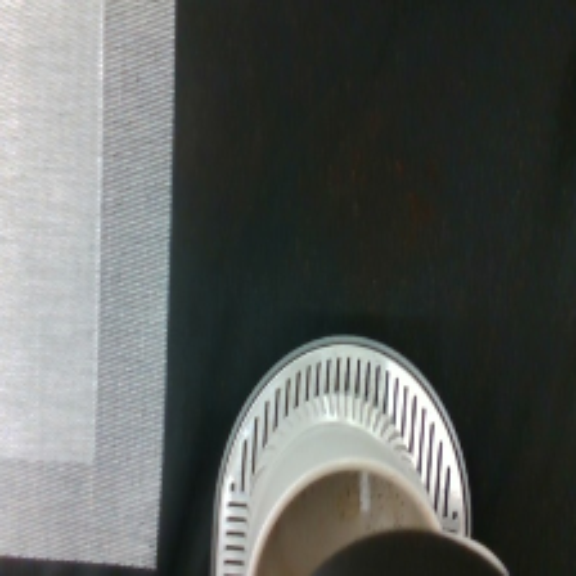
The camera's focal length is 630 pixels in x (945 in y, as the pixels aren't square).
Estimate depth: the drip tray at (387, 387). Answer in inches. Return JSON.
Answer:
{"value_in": 14.5}
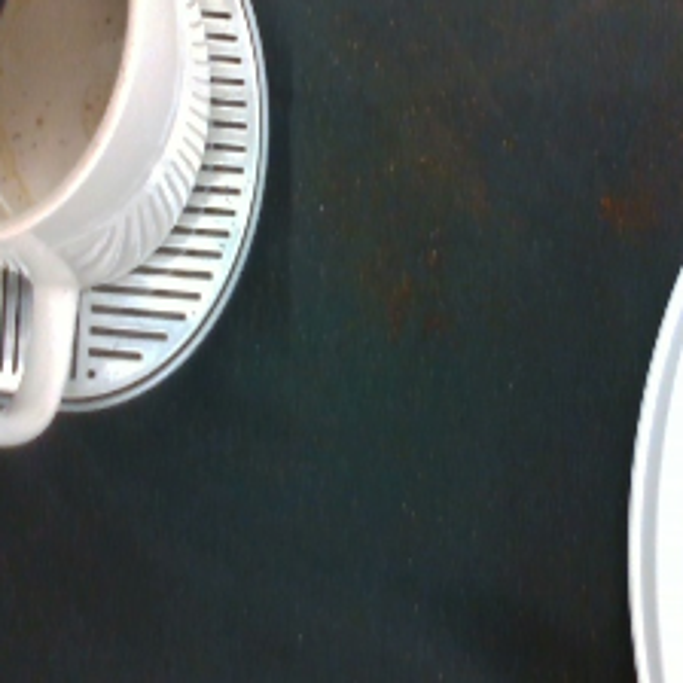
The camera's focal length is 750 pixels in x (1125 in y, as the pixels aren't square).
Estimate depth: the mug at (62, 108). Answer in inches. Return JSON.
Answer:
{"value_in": 11.4}
